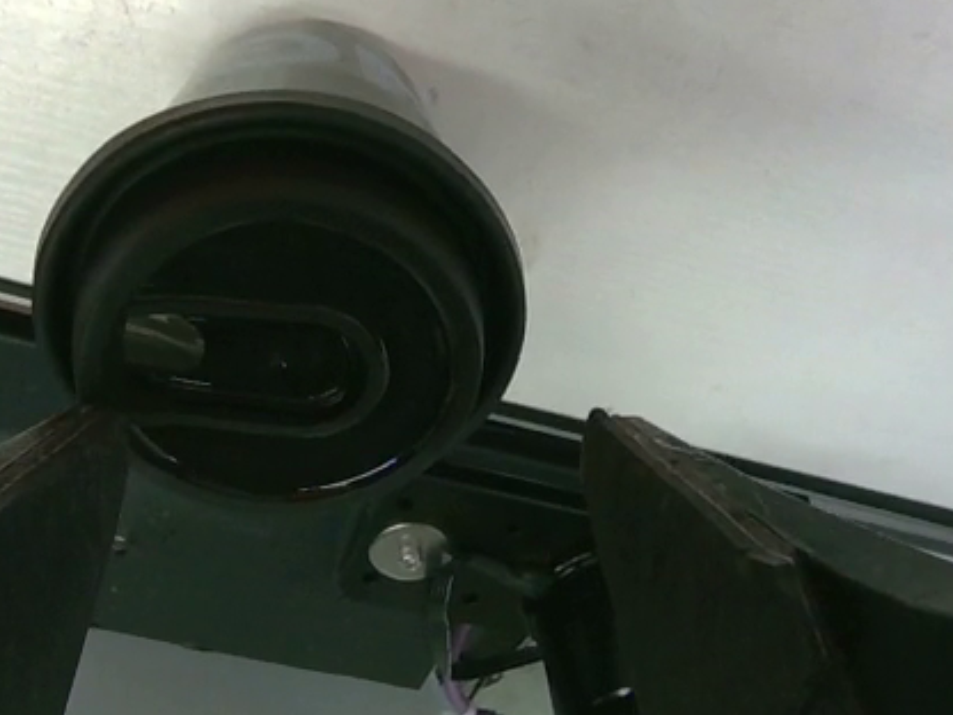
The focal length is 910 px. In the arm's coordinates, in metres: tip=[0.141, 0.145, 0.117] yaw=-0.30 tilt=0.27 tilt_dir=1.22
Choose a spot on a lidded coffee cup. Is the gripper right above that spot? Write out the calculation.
Lidded coffee cup: at (280, 271)
Spot straight below the gripper: (337, 357)
Gap right in the picture: about -0.008 m
Gap up in the picture: about 0.022 m
Picture right, in the arm's axes = (cos(yaw), sin(yaw)) = (cos(-0.30), sin(-0.30)) = (0.955, -0.296)
Picture up, in the arm's axes = (-sin(yaw), cos(yaw)) = (0.296, 0.955)
Move = gap right * picture right + gap up * picture up = -0.008 * (0.955, -0.296) + 0.022 * (0.296, 0.955) = (-0.001, 0.023) m
Target = tip + move = (0.141, 0.145) + (-0.001, 0.023) = (0.140, 0.168) m
Distance to move = sqrt((-0.001)^2 + 0.023^2) = 0.023 m
Lined up (within 0.02 m)? 0.023 >= 0.02, so no
